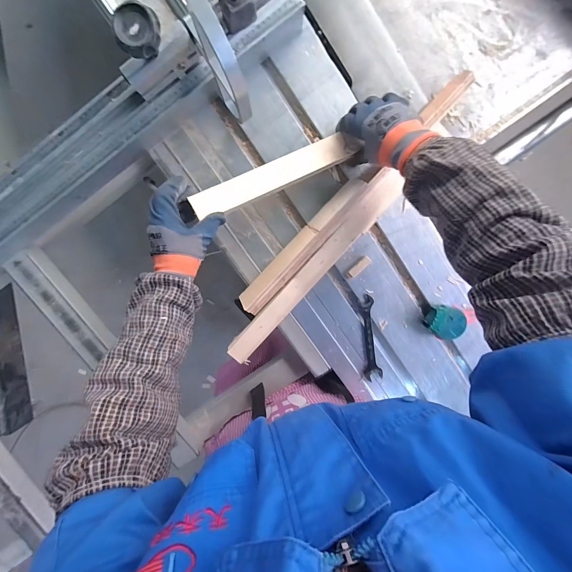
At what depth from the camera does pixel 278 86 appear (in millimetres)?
498

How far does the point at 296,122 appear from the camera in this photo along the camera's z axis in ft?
1.649

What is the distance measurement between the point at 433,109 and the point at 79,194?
0.613 m

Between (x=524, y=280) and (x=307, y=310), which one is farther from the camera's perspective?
(x=307, y=310)

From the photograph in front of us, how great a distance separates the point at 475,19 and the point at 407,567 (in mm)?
723

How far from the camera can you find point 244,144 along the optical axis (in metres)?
0.512

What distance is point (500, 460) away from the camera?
0.190m

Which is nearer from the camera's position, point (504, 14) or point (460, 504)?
point (460, 504)

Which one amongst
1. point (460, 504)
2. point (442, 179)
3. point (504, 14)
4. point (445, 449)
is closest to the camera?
point (460, 504)

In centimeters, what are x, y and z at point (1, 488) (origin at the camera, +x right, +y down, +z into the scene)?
(-59.7, 42.5, 59.1)

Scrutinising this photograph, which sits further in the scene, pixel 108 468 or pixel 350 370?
pixel 350 370

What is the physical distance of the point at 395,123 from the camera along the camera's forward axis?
15.57 inches

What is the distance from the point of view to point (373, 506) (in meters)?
0.164

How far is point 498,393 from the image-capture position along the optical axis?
0.818ft

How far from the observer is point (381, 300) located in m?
0.546

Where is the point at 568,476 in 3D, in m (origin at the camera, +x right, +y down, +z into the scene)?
(0.167, 0.112, 0.166)

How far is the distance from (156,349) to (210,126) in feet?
1.295

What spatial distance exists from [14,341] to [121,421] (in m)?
0.987

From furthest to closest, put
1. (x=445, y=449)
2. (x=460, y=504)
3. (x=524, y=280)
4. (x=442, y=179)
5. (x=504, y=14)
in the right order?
(x=504, y=14)
(x=442, y=179)
(x=524, y=280)
(x=445, y=449)
(x=460, y=504)

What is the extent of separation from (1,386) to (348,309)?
1160 mm

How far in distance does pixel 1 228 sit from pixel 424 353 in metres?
0.798

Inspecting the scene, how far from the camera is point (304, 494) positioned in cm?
19.8

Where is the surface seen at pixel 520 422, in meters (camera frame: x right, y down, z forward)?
(0.190, 0.110, 0.228)
